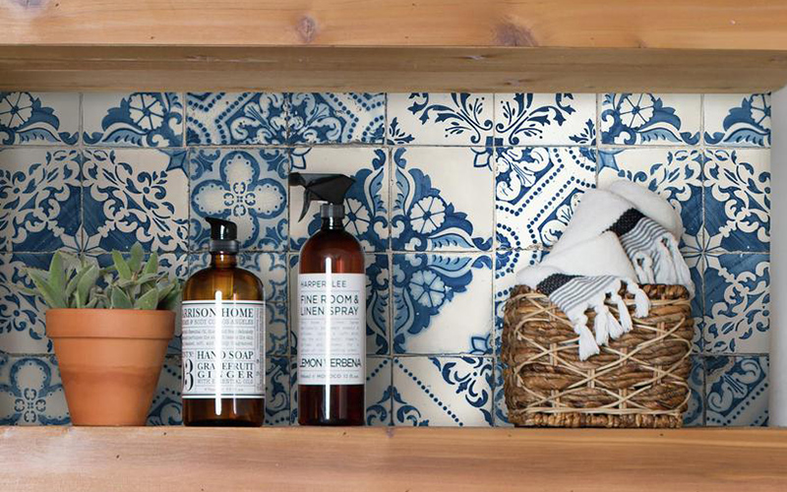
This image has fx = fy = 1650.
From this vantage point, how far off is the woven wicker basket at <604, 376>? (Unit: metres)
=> 1.53 m
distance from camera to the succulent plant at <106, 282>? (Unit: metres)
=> 1.64 m
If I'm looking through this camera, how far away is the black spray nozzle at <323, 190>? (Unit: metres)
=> 1.61 m
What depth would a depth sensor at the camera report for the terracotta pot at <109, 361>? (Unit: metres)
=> 1.53 m
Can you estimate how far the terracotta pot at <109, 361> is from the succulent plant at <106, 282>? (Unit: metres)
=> 0.13 m
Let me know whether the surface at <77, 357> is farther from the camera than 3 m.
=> no
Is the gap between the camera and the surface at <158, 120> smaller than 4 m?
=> yes
